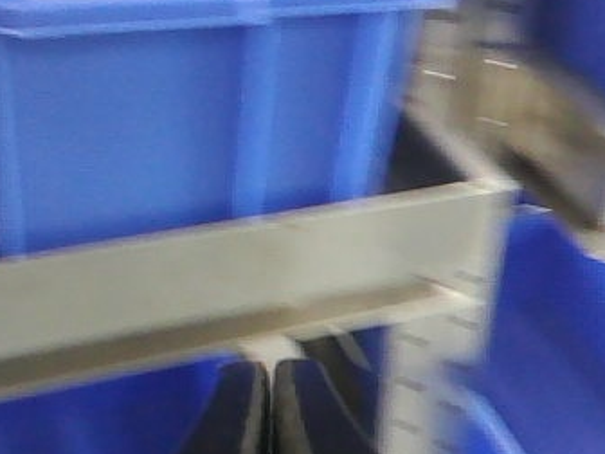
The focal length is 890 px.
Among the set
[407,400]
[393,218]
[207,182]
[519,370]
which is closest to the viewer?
[207,182]

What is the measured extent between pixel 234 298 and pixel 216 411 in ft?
1.511

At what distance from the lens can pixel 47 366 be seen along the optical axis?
0.519 m

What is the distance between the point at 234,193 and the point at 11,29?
0.162m

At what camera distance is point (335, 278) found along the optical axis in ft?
1.923

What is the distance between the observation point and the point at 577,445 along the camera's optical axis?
1088mm

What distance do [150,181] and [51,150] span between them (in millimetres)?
58

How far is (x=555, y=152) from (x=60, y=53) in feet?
1.536

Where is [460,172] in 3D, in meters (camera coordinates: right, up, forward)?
(0.110, 0.039, 0.627)

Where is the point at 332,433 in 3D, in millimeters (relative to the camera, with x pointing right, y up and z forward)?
(3, -22, 96)

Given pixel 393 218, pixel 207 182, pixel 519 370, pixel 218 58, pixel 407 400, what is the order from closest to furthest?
pixel 218 58, pixel 207 182, pixel 393 218, pixel 407 400, pixel 519 370

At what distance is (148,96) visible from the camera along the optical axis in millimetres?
474

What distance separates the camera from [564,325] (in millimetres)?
1209

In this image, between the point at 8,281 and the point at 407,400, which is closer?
the point at 8,281

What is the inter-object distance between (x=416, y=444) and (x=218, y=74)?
0.488 meters

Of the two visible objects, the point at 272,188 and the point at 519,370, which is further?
the point at 519,370

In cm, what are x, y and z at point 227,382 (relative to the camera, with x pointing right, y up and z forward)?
(-0.9, -1.9, 11.0)

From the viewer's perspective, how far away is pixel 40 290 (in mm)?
505

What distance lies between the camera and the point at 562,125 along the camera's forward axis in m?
0.742

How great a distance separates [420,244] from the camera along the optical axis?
60.5 centimetres

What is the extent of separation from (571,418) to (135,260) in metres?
0.769

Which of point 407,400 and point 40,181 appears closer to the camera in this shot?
point 40,181

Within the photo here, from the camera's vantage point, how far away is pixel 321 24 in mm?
485
